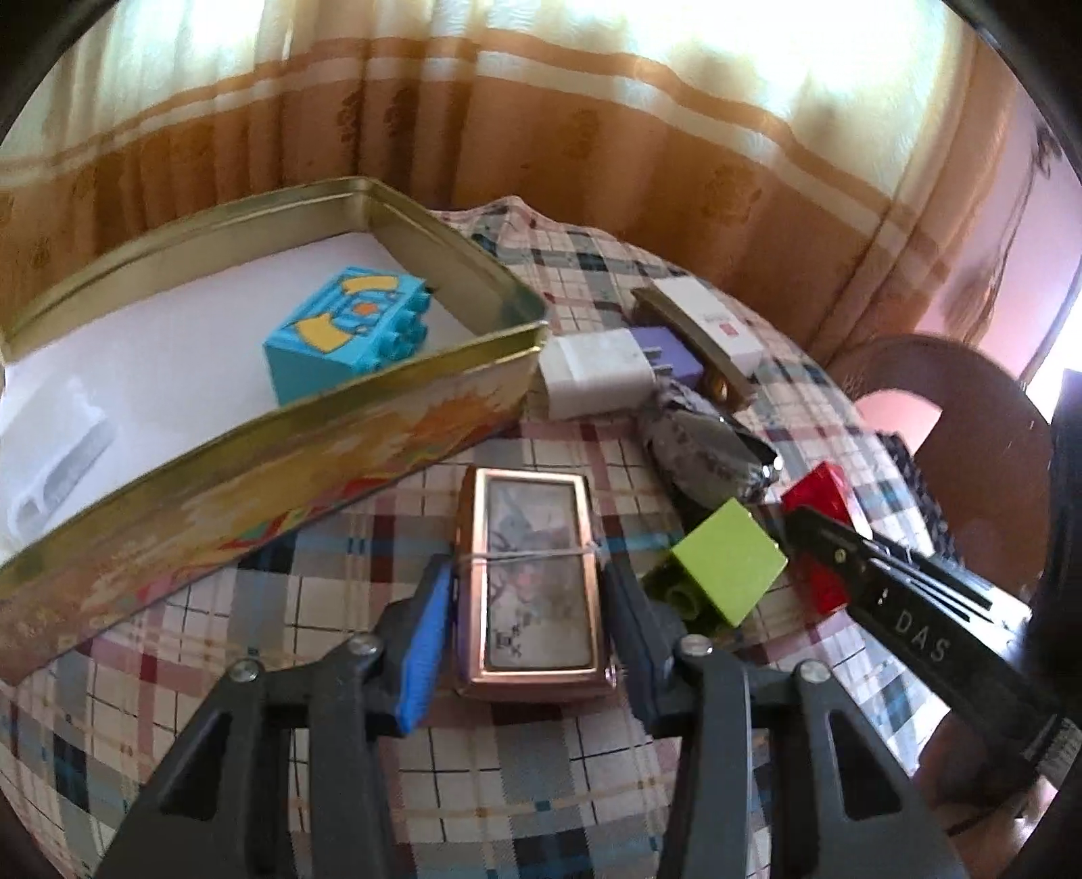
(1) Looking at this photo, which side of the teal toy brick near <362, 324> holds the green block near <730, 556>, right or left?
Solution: Right
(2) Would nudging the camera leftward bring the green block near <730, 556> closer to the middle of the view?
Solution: No
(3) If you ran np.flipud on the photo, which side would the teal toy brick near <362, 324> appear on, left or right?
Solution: Left
